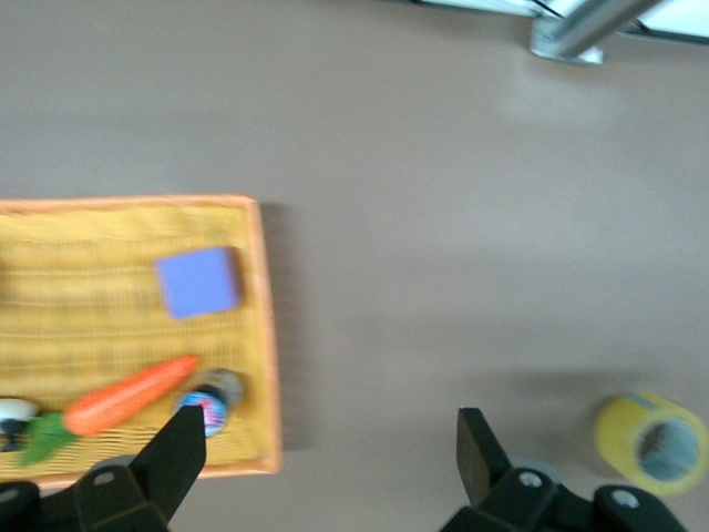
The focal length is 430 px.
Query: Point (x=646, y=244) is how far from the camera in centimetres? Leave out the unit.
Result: 53.2
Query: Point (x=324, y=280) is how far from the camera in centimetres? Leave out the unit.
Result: 49.4
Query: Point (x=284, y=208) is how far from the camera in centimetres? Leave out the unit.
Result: 48.5
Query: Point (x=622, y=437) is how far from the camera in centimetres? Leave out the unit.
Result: 49.2
